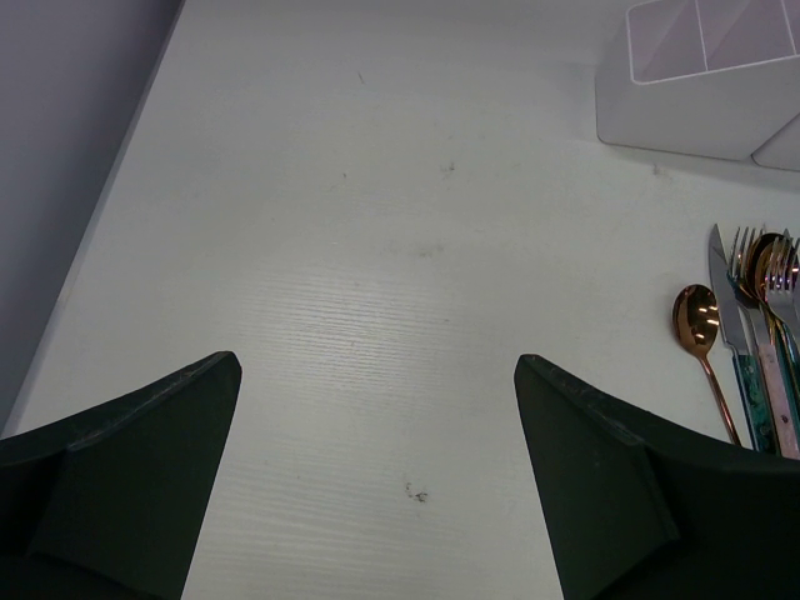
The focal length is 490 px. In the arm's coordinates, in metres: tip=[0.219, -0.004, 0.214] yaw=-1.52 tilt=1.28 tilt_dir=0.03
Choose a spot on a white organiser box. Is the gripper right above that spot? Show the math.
White organiser box: at (698, 75)
Where the gripper would land: (372, 446)
Offset right in the image ≈ 0.244 m
Offset up in the image ≈ 0.265 m
Image right, in the arm's axes = (cos(yaw), sin(yaw)) = (cos(-1.52), sin(-1.52)) = (0.051, -0.999)
Image up, in the arm's axes = (-sin(yaw), cos(yaw)) = (0.999, 0.051)
Move = offset right * image right + offset up * image up = 0.244 * (0.051, -0.999) + 0.265 * (0.999, 0.051) = (0.277, -0.230) m
New position = tip + move = (0.219, -0.004) + (0.277, -0.230) = (0.496, -0.234) m
Distance to move = sqrt(0.277^2 + (-0.230)^2) = 0.360 m
Lined up (within 0.02 m)? 0.360 >= 0.02, so no
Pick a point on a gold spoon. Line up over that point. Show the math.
Gold spoon: at (695, 318)
Where the gripper would land: (372, 446)
Offset right in the image ≈ 0.241 m
Offset up in the image ≈ 0.092 m
Image right, in the arm's axes = (cos(yaw), sin(yaw)) = (cos(-1.52), sin(-1.52)) = (0.051, -0.999)
Image up, in the arm's axes = (-sin(yaw), cos(yaw)) = (0.999, 0.051)
Move = offset right * image right + offset up * image up = 0.241 * (0.051, -0.999) + 0.092 * (0.999, 0.051) = (0.104, -0.236) m
New position = tip + move = (0.219, -0.004) + (0.104, -0.236) = (0.323, -0.240) m
Distance to move = sqrt(0.104^2 + (-0.236)^2) = 0.258 m
Lined up before the move (within 0.02 m)? 0.258 >= 0.02, so no
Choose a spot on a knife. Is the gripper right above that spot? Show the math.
Knife: at (745, 363)
Where the gripper would land: (372, 446)
Offset right in the image ≈ 0.284 m
Offset up in the image ≈ 0.062 m
Image right, in the arm's axes = (cos(yaw), sin(yaw)) = (cos(-1.52), sin(-1.52)) = (0.051, -0.999)
Image up, in the arm's axes = (-sin(yaw), cos(yaw)) = (0.999, 0.051)
Move = offset right * image right + offset up * image up = 0.284 * (0.051, -0.999) + 0.062 * (0.999, 0.051) = (0.076, -0.281) m
New position = tip + move = (0.219, -0.004) + (0.076, -0.281) = (0.295, -0.285) m
Distance to move = sqrt(0.076^2 + (-0.281)^2) = 0.291 m
Lined up (within 0.02 m)? 0.291 >= 0.02, so no
